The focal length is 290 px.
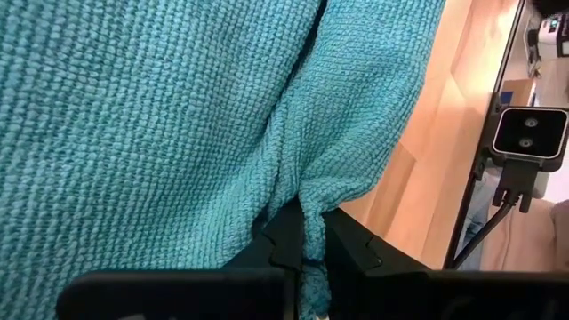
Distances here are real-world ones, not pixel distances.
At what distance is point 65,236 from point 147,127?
0.117 ft

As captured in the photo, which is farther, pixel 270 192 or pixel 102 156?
pixel 270 192

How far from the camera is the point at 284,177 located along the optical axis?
0.098 metres

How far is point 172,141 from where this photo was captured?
0.284 ft

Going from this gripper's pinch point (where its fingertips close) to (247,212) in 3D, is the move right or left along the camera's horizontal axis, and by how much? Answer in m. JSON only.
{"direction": "left", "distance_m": 0.023}

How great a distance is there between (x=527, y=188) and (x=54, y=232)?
1.067ft

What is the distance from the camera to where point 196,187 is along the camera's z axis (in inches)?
3.79

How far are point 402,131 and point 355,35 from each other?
1.50 inches

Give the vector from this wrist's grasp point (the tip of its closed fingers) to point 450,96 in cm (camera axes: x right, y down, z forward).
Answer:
(11.5, -7.0, 11.0)

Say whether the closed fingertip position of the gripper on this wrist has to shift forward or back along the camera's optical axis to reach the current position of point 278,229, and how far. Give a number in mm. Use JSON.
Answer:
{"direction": "back", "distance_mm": 32}

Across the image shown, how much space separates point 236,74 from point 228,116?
0.014 meters

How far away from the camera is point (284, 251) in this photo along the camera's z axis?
0.217 feet

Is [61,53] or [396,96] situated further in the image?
[396,96]

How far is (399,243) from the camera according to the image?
198 mm

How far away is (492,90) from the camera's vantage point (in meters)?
0.284

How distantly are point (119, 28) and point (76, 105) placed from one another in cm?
2.3

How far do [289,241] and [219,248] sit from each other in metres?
0.032

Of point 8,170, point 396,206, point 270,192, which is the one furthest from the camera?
point 396,206

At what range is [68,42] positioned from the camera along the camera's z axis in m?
0.069

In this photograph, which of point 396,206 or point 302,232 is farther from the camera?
point 396,206

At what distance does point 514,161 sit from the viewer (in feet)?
0.846

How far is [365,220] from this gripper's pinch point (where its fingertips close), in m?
0.067

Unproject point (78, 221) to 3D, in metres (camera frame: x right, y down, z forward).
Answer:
(-0.056, 0.016, 0.077)

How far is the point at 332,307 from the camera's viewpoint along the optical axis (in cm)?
7.9

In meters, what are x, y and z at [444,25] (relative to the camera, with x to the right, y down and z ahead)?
(0.108, -0.095, 0.196)

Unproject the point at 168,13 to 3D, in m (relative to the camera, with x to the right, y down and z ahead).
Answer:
(-0.033, -0.041, 0.079)

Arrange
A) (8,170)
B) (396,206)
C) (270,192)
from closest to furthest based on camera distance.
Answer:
(8,170)
(270,192)
(396,206)
